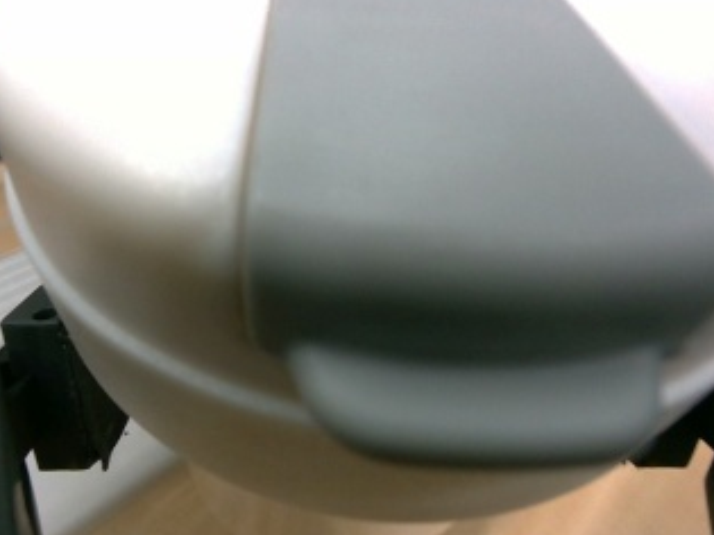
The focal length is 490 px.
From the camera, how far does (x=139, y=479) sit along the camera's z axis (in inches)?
6.88

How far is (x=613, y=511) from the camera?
19.7 cm

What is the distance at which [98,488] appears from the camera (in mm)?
167

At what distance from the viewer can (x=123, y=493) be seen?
0.172 metres

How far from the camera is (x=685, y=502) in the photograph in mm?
203

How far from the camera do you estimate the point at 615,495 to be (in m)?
0.201

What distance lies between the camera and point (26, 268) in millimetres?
237

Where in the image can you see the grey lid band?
(486, 198)

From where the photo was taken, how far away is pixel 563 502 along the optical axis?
0.196 metres
